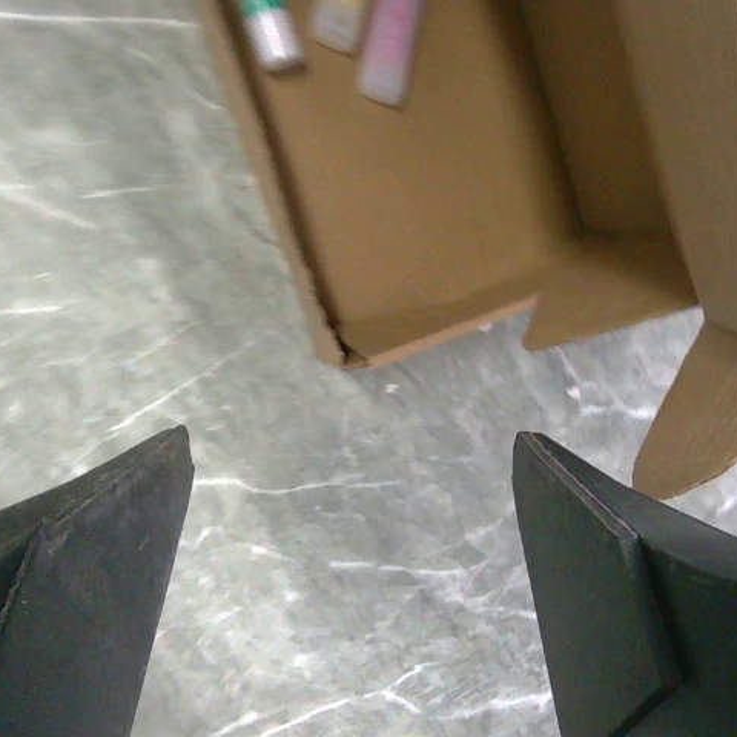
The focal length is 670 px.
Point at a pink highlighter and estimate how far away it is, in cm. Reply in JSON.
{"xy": [381, 57], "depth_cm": 34.5}
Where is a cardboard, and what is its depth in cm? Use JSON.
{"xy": [558, 191], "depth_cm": 39.3}
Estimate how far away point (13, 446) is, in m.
0.294
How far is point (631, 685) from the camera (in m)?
0.081
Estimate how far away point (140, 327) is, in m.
0.311
